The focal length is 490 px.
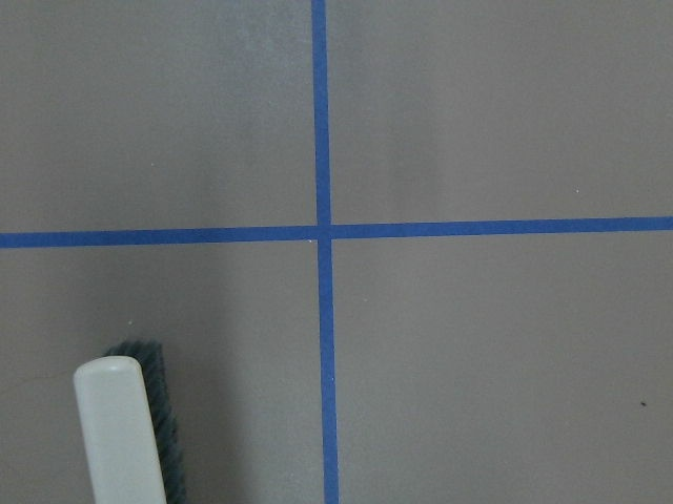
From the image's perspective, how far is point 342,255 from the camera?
1.108 ft

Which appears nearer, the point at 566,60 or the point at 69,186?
the point at 69,186

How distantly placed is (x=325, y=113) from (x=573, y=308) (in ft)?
0.738

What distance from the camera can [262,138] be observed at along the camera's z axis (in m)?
0.333

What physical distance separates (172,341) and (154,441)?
68 millimetres

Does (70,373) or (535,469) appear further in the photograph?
(535,469)

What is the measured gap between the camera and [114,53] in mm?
325

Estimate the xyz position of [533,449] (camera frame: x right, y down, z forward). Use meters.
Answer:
(0.140, 0.143, 0.348)

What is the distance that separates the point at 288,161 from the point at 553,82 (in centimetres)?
19.8

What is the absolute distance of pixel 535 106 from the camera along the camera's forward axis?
347 millimetres

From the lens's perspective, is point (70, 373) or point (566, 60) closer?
point (70, 373)

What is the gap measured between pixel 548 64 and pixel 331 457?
1.042ft

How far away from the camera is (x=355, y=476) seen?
1.109 feet

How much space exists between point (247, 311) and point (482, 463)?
19.8cm

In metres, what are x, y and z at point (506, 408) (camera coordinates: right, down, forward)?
(0.120, 0.113, 0.346)

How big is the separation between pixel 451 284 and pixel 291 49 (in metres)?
0.197

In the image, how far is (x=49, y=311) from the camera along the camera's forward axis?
323mm

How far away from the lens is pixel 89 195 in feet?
1.066

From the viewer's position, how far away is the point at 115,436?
0.275 meters

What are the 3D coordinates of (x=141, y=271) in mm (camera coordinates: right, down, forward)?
(-132, 14, 328)

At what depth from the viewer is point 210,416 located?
331mm
